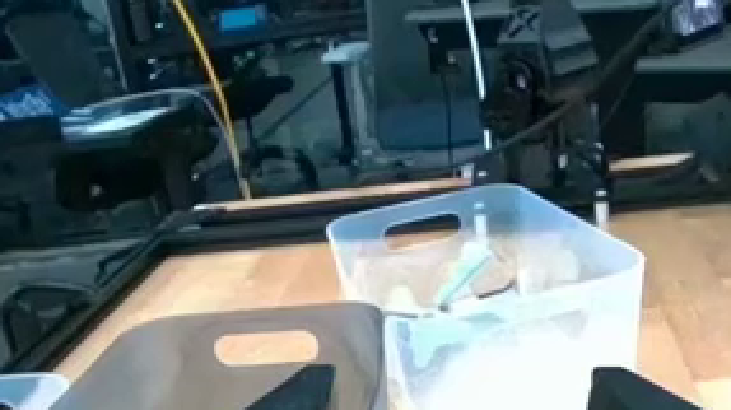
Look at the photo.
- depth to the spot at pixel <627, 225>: 748mm
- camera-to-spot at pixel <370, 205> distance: 862mm
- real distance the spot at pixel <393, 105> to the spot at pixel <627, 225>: 1580mm
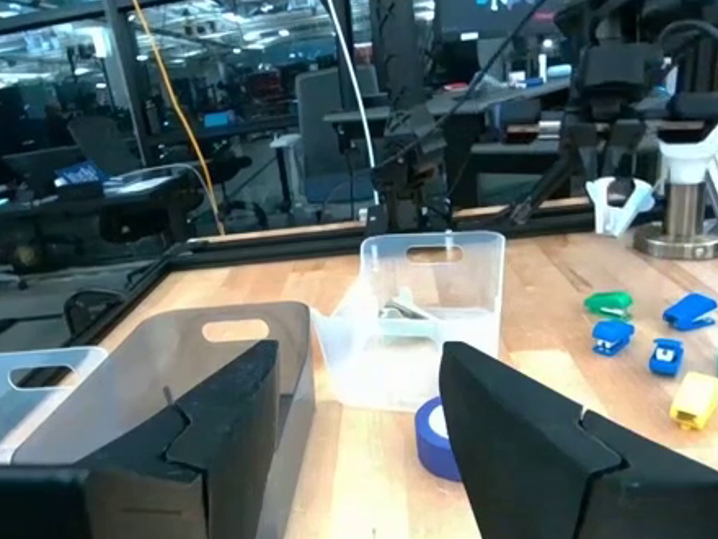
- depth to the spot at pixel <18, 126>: 3429mm
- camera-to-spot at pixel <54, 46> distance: 3370mm
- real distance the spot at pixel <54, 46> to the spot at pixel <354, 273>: 3671mm
